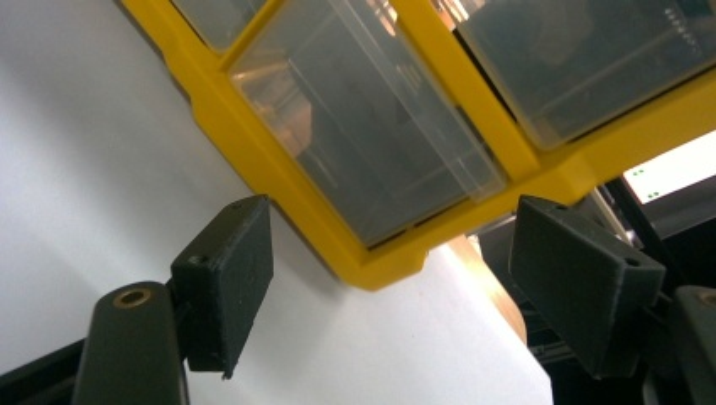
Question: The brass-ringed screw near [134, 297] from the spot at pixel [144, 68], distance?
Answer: 15.0 cm

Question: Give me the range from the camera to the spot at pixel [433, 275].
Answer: 29.5 cm

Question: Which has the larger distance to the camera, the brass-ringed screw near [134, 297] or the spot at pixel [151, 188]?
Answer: The spot at pixel [151, 188]

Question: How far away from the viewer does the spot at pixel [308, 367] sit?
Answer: 16.7 cm

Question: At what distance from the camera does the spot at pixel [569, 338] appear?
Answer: 8.0 cm

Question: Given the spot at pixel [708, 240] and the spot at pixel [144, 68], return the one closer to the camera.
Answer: The spot at pixel [144, 68]

